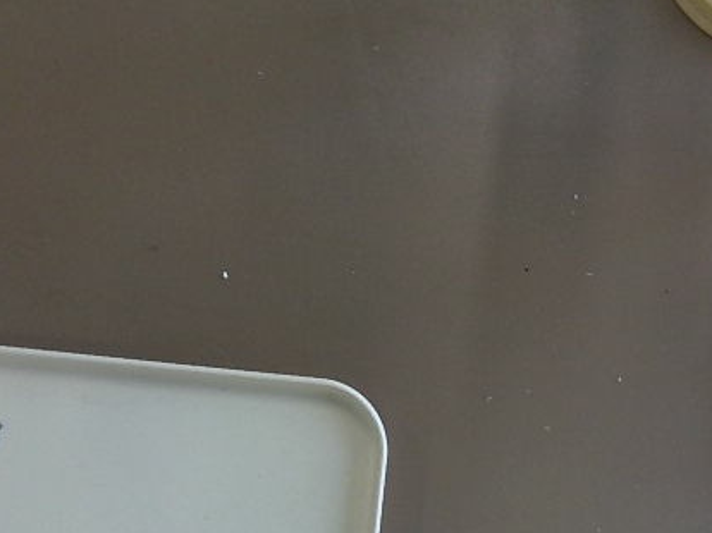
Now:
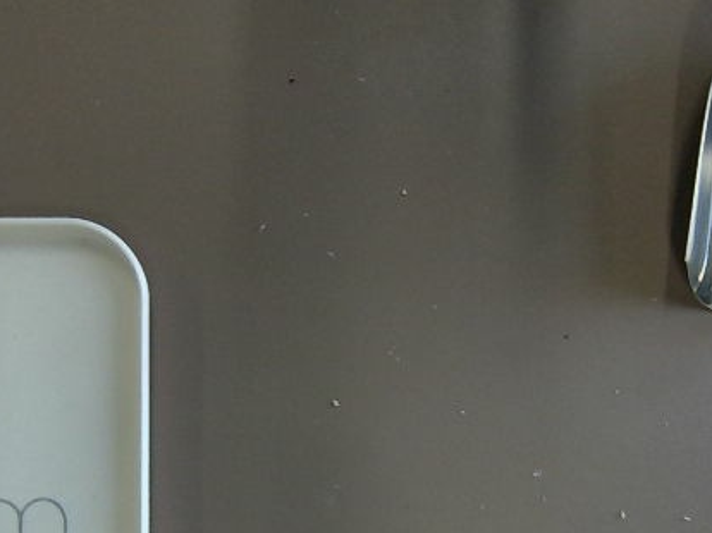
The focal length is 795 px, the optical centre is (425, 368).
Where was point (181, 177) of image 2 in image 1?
[421, 348]
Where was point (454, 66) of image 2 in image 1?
[675, 271]
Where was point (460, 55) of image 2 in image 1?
[680, 262]
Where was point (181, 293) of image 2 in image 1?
[410, 451]
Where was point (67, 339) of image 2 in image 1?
[306, 483]
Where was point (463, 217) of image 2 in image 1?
[670, 407]
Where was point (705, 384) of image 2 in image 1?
out of view
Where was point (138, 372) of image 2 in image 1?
[366, 519]
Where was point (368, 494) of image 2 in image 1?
out of view
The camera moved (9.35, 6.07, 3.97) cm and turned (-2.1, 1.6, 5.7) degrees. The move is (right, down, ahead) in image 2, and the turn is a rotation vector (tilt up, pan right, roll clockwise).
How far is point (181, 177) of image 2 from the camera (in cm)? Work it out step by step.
Same point in image 1: (421, 348)
Lens distortion: small
With the camera's turn undone = (421, 348) rotated by (2.1, -1.6, -5.7) degrees = (395, 320)
Shift in x = 395 - 181 = 214 px
Pixels from centre = 395 - 425 = -30 px
Depth = (focal length * move right - pixels from centre * move ahead) / shift = (795 * 9.35 - (-30) * 3.97) / 214 = (7433.25 - (-119.1)) / 214 = 7552.35 / 214 = 35.3 cm
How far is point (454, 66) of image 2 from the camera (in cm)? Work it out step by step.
Same point in image 1: (675, 271)
Lens distortion: small
With the camera's turn undone = (675, 271) rotated by (2.1, -1.6, -5.7) degrees = (640, 219)
Shift in x = 640 - 454 = 186 px
Pixels from centre = 640 - 425 = 215 px
Depth = (focal length * move right - pixels from centre * move ahead) / shift = (795 * 9.35 - 215 * 3.97) / 186 = (7433.25 - 853.55) / 186 = 6579.7 / 186 = 35.4 cm
